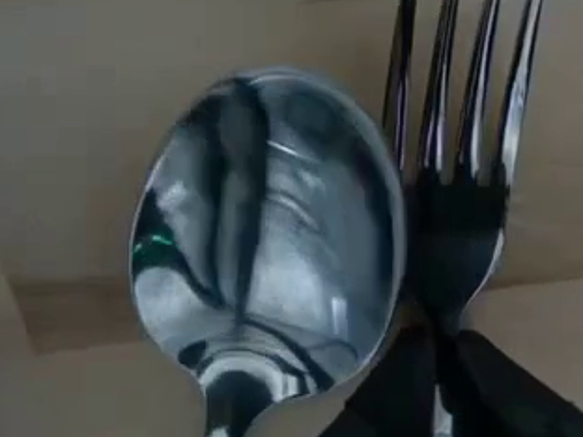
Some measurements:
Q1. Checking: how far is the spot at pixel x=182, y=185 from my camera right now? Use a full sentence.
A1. The depth of the spot at pixel x=182, y=185 is 94 millimeters.

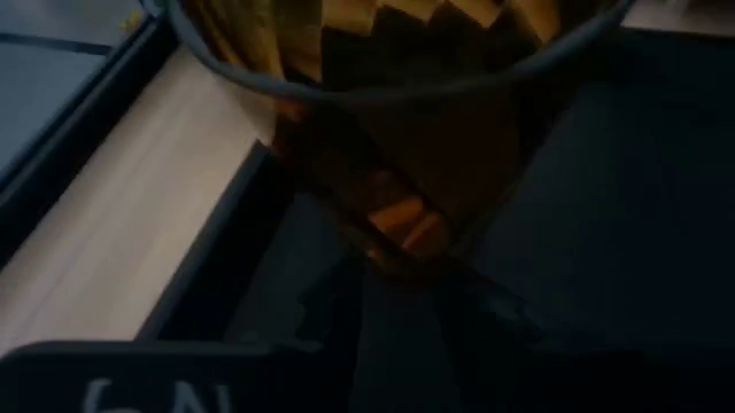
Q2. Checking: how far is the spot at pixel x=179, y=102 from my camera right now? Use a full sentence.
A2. The depth of the spot at pixel x=179, y=102 is 217 millimeters.

